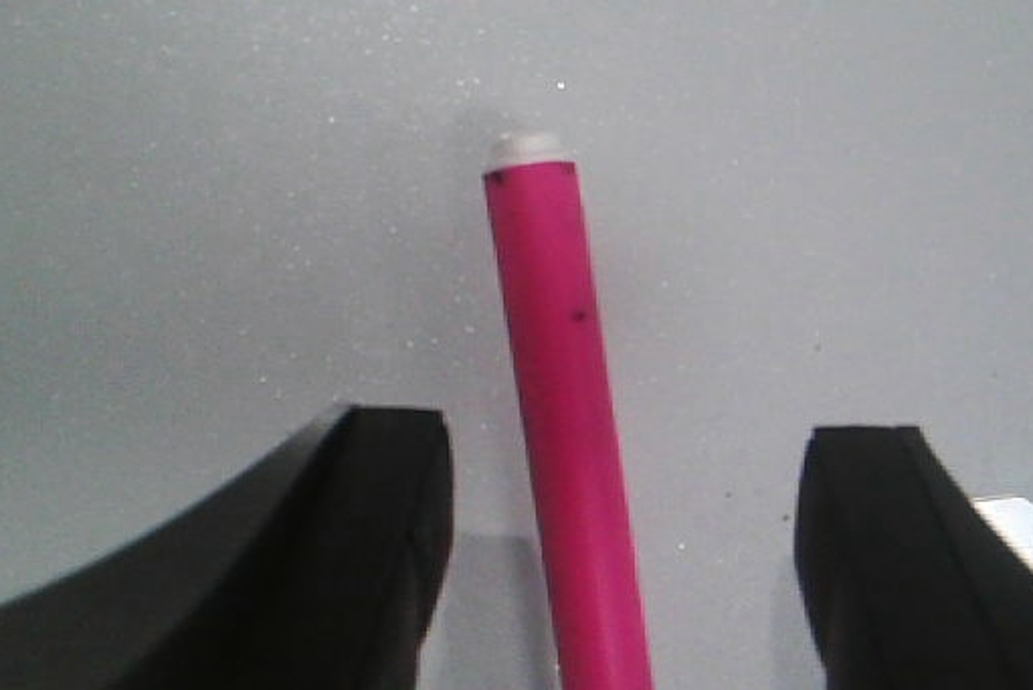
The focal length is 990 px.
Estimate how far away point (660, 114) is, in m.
0.177
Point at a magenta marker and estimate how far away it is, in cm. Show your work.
Position in the image: (530, 183)
Edge pixels: (530, 470), (618, 456)
Apparent span = √((618 − 530)² + (470 − 456)²) = 89 px
Physical span ≈ 1.5 cm
Distance = focal length × physical span / apparent span = 990 × 1.5 / 89 = 16.7 cm
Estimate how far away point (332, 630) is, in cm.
7.9
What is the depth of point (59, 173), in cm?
16.6
